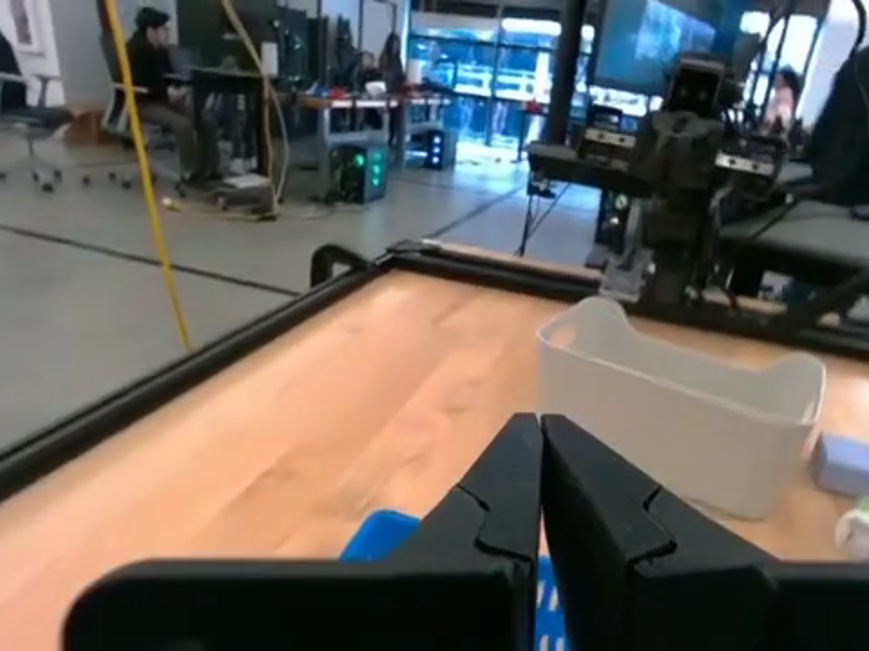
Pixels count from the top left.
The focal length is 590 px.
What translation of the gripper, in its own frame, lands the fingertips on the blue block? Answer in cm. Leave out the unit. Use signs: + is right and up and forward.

26, -18, 27

